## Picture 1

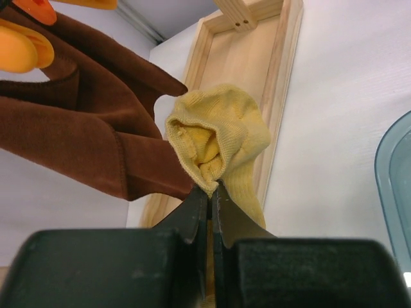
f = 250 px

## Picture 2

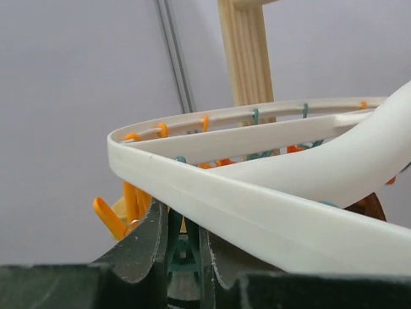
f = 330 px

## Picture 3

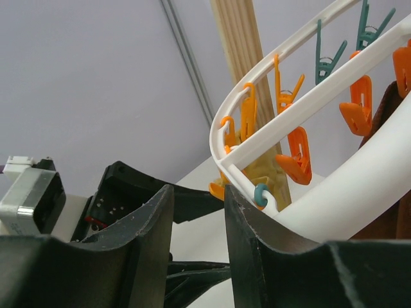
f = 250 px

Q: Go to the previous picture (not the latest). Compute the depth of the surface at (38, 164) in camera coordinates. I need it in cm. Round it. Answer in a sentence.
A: The camera is separated from the surface at (38, 164) by 71 cm.
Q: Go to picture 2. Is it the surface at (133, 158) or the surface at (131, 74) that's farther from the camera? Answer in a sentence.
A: Ranking the surface at (133, 158) and the surface at (131, 74) by depth, the farther comes out as the surface at (131, 74).
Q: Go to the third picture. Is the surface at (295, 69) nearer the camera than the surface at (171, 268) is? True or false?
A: false
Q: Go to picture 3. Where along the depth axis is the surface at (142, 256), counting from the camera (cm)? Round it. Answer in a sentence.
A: From where the picture was taken, the surface at (142, 256) is about 7 cm away.
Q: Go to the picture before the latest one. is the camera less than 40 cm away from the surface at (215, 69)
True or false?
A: false
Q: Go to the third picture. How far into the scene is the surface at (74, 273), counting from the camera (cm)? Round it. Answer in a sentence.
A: Judging by eye, the surface at (74, 273) is 4 cm from the camera.
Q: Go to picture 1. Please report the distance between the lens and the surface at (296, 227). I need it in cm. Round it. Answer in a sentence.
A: Measured from the camera, the surface at (296, 227) is 38 cm away.
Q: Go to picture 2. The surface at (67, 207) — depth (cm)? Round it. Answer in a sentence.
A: The estimated depth of the surface at (67, 207) from the camera is 76 cm.
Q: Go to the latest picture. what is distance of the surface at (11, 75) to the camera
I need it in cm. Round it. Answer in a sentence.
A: The estimated depth of the surface at (11, 75) from the camera is 59 cm.
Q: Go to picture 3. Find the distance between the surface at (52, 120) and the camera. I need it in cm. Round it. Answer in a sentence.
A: Measured from the camera, the surface at (52, 120) is 66 cm away.
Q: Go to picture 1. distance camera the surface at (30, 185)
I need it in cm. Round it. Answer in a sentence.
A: Measured from the camera, the surface at (30, 185) is 47 cm away.
